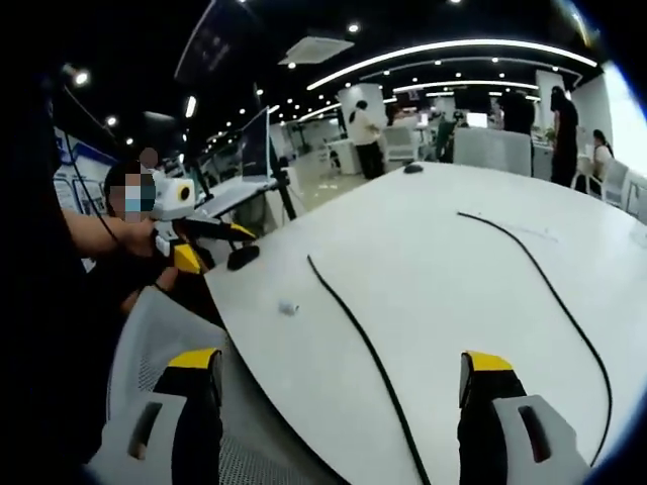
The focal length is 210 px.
Between point (381, 72) and point (264, 214), the one that lies farther from the camera is point (381, 72).
The distance from the camera to point (288, 334) is 1.0 ft.
Measured point to point, point (403, 124) and point (395, 377) are 10.4 ft apart.
Point (403, 124) lies at roughly 8.3 ft from the camera.
Seen from the camera, point (448, 306) lies at a depth of 0.9 ft.
The estimated depth of point (294, 143) from the camera is 18.0 ft.
The range from the camera to point (395, 377) is 0.7 ft.
Measured in 3D, the distance from point (294, 143) to point (448, 306) is 20.4 ft.
